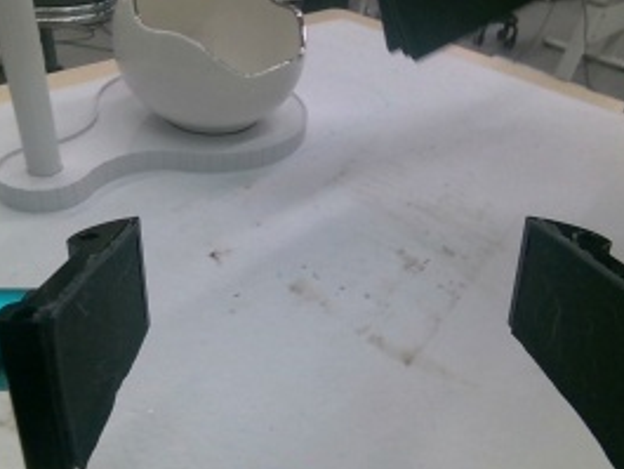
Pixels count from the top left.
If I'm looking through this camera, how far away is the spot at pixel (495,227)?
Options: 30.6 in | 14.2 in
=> 14.2 in
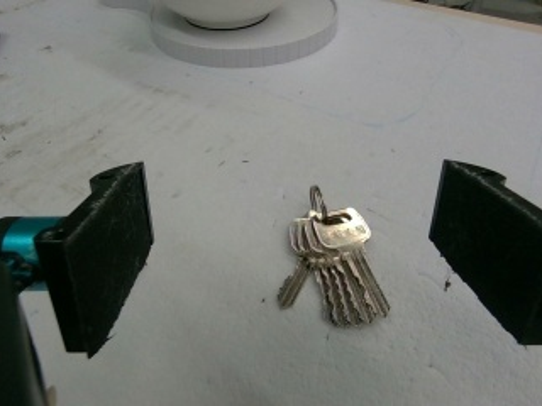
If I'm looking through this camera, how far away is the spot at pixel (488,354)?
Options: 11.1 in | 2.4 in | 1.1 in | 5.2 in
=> 5.2 in
